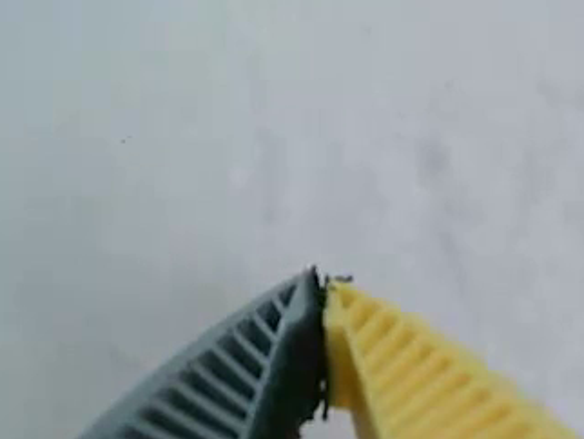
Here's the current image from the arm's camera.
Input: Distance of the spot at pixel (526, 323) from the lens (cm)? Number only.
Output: 18.1
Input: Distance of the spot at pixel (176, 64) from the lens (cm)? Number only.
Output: 24.7
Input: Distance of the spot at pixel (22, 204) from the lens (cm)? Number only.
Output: 24.0
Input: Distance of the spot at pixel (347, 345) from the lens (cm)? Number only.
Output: 11.9
